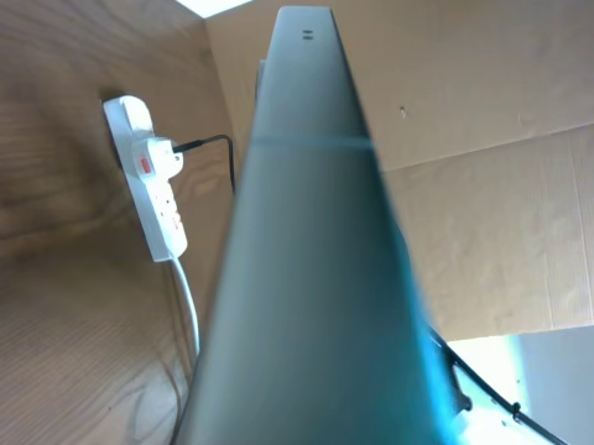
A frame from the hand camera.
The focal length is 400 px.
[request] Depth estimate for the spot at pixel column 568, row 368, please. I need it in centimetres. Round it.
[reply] approx. 335 centimetres
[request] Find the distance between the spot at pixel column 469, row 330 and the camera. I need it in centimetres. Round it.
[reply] approx. 87 centimetres
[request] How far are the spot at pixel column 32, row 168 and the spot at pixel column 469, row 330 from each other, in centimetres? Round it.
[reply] approx. 85 centimetres
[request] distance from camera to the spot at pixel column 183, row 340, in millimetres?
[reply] approx. 539 millimetres
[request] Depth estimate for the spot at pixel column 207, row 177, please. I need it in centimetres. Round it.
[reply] approx. 72 centimetres
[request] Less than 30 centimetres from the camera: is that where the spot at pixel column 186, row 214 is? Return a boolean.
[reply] false
